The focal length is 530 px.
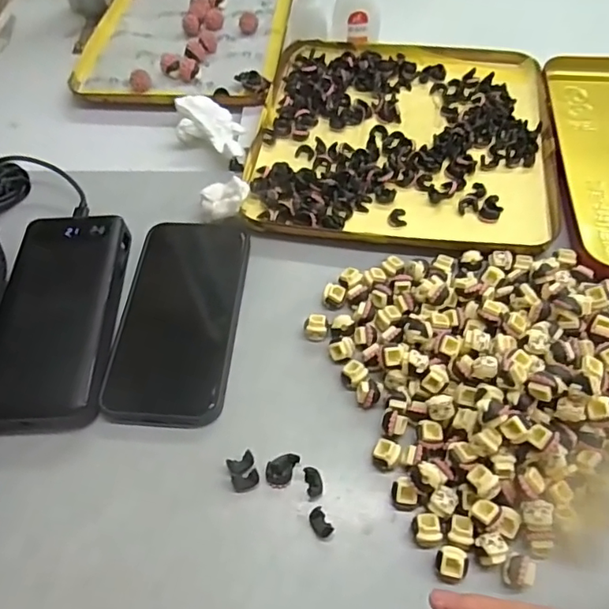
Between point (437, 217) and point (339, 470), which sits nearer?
point (339, 470)

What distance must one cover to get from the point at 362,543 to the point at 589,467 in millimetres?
129

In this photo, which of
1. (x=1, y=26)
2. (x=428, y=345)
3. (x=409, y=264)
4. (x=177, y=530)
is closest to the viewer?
(x=177, y=530)

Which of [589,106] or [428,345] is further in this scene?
[589,106]

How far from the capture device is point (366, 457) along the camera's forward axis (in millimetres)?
318

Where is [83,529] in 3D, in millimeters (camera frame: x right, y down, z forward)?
(-127, 129, 308)

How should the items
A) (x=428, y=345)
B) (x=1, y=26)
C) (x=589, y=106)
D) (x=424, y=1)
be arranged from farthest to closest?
(x=424, y=1) > (x=1, y=26) > (x=589, y=106) > (x=428, y=345)

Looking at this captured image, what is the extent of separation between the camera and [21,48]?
57.4 centimetres

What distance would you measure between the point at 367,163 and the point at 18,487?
335mm

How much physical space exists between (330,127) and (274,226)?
0.127 m

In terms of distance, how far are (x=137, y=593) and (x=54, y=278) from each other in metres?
0.210

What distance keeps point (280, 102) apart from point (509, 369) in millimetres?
320

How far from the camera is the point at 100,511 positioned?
1.025ft

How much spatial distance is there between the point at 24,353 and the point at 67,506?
98mm

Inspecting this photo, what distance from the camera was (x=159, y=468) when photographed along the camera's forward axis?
0.322 m

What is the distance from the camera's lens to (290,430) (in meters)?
0.326

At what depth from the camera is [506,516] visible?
286mm

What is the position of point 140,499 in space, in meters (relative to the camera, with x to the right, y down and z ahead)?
(-0.096, 0.115, 0.314)

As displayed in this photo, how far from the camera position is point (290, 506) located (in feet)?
0.992

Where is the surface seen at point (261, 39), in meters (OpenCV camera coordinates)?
(-0.045, -0.276, 0.550)

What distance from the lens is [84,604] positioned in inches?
11.34

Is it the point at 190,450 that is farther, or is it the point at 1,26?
the point at 1,26

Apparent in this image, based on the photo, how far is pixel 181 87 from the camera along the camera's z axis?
0.515 m
